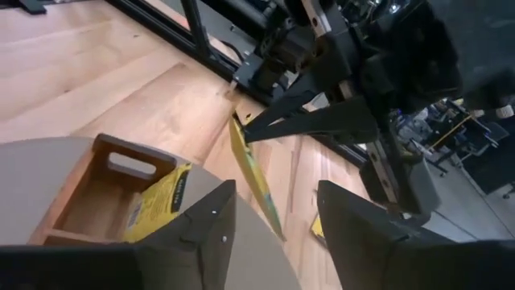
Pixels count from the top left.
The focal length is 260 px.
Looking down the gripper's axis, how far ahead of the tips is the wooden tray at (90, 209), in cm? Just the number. 9.6
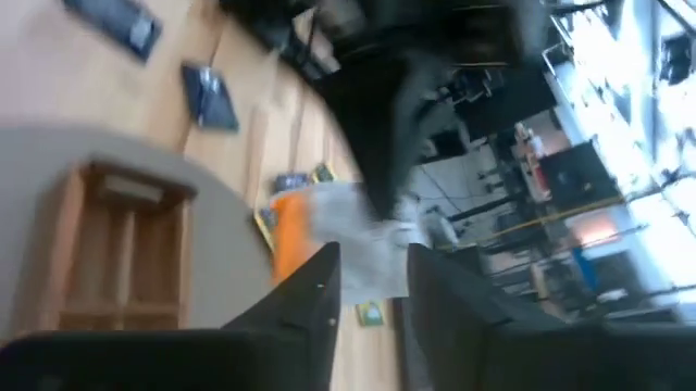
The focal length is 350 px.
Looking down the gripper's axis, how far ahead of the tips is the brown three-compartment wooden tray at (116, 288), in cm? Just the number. 10.5
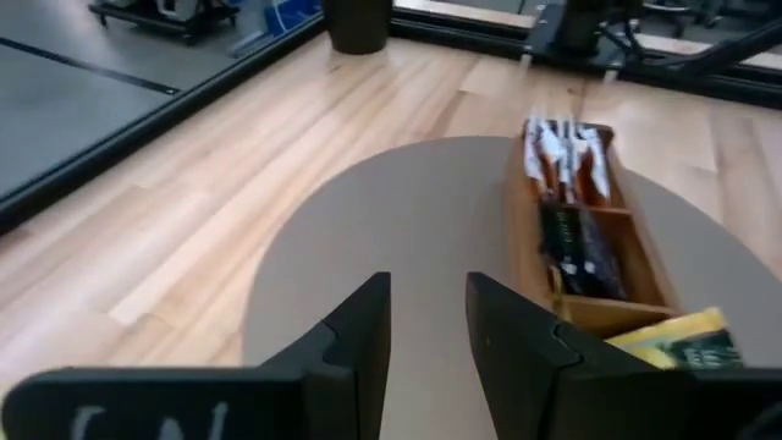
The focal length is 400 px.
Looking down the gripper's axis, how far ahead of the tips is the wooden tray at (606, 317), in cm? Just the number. 8.9
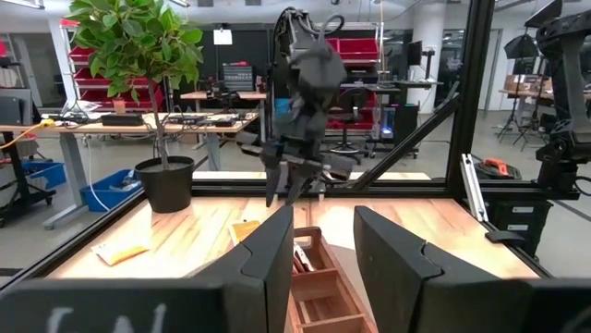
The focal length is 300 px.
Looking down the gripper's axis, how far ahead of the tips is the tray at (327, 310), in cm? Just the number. 18.4
